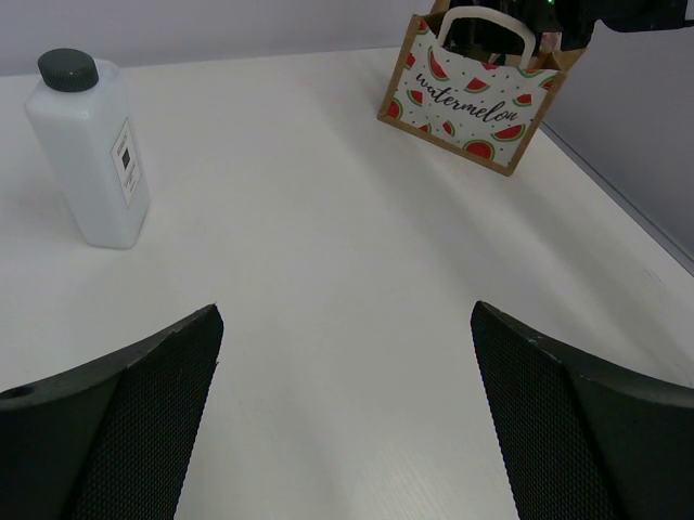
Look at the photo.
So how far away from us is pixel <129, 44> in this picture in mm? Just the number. 565
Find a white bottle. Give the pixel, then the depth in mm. <90, 152>, 306 mm
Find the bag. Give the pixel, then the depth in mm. <471, 102>, 544 mm
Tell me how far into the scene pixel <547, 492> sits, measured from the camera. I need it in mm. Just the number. 92
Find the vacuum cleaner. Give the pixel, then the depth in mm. not visible
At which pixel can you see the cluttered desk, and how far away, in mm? no cluttered desk visible
